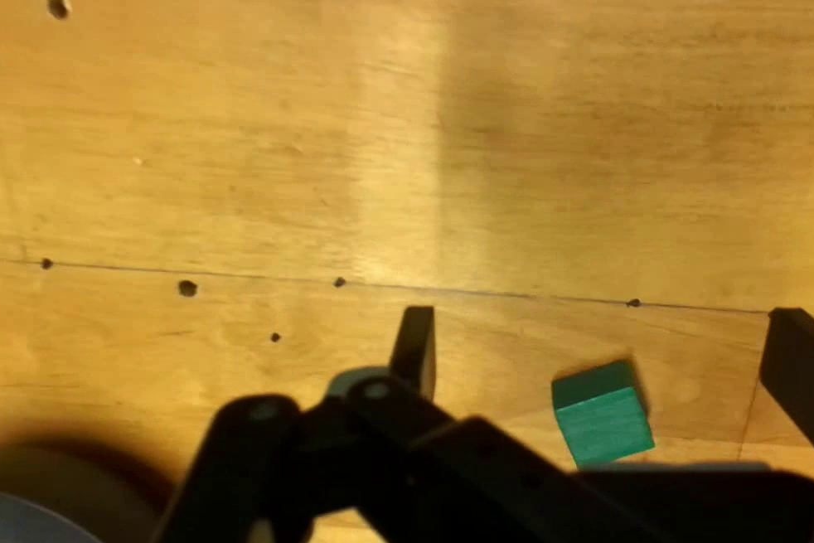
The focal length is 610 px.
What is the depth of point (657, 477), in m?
0.094
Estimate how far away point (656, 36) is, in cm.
28.3
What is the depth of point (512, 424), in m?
0.349
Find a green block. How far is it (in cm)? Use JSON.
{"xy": [607, 419], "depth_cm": 31.9}
